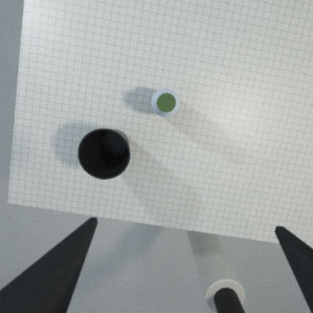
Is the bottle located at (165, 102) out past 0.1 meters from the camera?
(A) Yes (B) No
A
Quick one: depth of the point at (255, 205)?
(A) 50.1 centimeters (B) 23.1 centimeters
A
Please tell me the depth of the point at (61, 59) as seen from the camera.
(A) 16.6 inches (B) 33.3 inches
A
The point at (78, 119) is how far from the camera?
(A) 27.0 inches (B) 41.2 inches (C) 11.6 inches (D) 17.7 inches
D
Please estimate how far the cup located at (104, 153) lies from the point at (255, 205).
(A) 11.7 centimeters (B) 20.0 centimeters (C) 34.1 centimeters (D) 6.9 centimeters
C
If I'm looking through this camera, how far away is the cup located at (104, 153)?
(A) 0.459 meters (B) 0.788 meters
A
